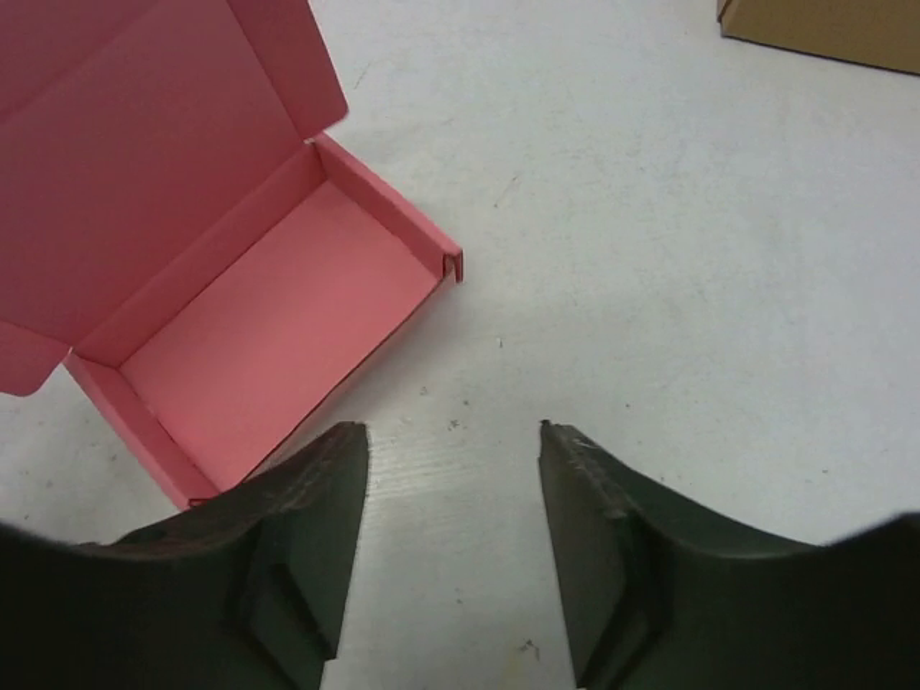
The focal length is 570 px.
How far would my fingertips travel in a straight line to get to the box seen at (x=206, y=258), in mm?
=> roughly 132 mm
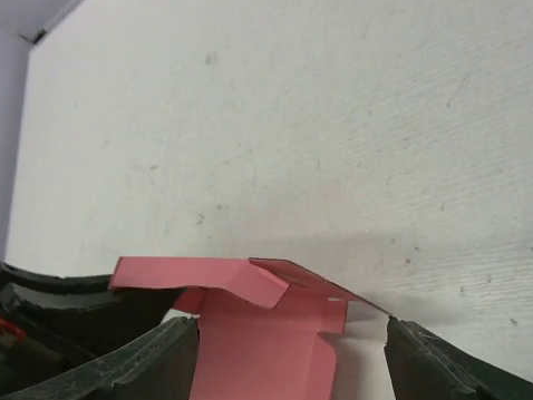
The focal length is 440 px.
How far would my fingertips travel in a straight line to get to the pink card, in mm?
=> roughly 163 mm
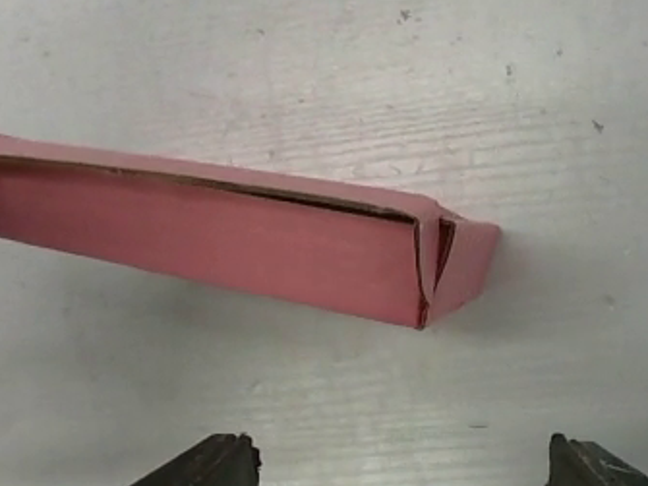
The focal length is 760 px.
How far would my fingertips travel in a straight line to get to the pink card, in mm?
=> roughly 37 mm
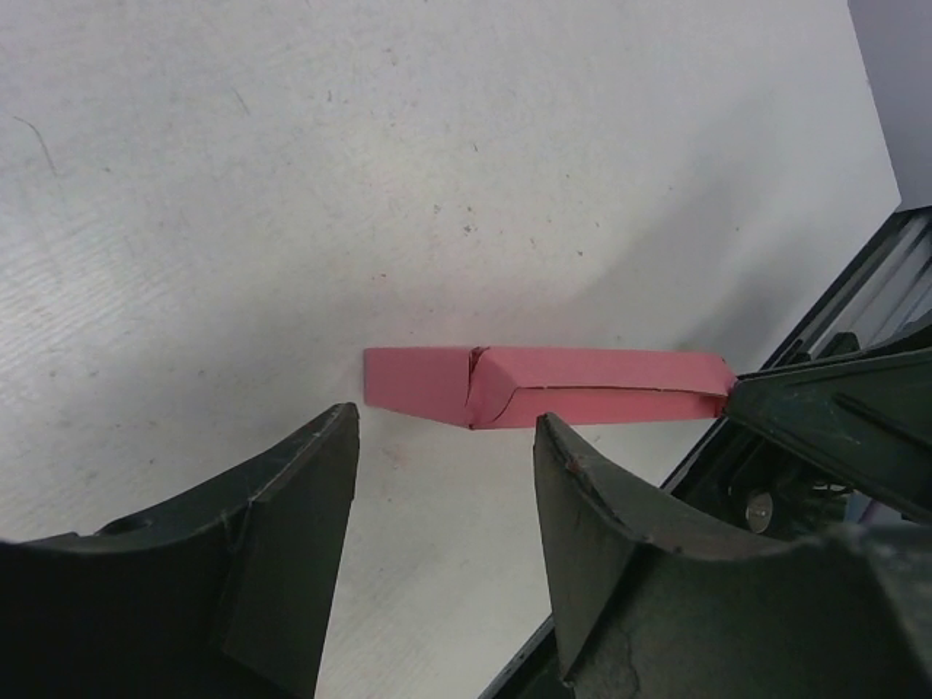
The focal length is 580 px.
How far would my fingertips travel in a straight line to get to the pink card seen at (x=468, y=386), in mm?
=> roughly 24 mm
